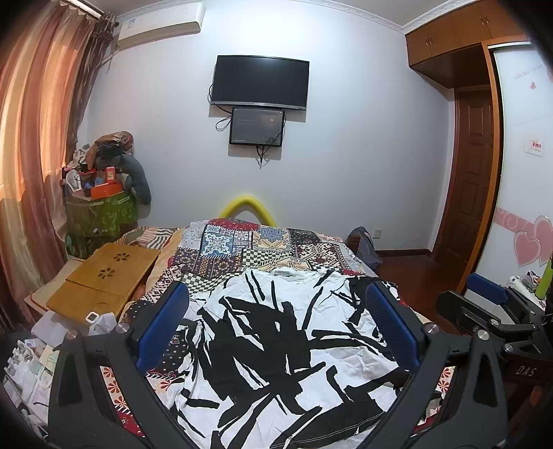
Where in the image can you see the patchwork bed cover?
263,249
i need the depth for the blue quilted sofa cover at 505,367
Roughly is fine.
Can't see any blue quilted sofa cover.
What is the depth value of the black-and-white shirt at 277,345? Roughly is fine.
1 ft.
